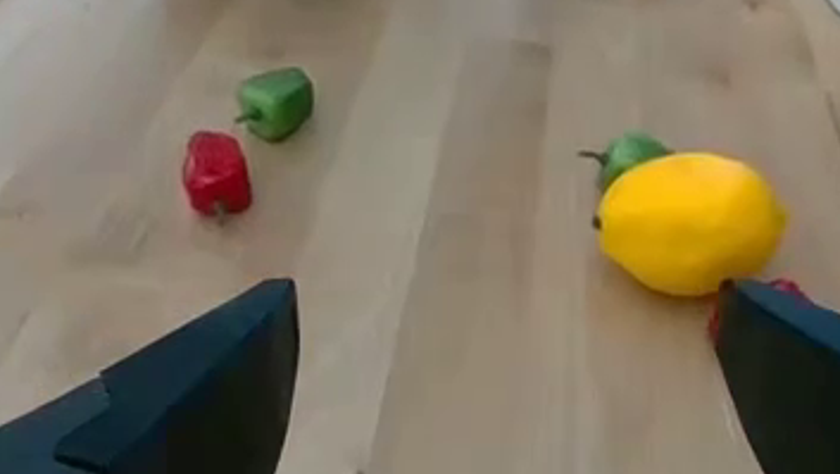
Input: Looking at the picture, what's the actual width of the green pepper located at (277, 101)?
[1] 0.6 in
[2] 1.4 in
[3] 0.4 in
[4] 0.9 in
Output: 2
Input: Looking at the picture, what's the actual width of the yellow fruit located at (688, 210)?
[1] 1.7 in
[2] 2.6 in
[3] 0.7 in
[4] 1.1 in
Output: 2
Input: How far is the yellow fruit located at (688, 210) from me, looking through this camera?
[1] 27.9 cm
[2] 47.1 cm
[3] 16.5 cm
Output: 1
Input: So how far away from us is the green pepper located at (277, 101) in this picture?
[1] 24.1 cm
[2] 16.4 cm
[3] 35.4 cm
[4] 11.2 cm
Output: 3
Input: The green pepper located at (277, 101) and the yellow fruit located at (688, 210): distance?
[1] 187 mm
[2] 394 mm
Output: 1
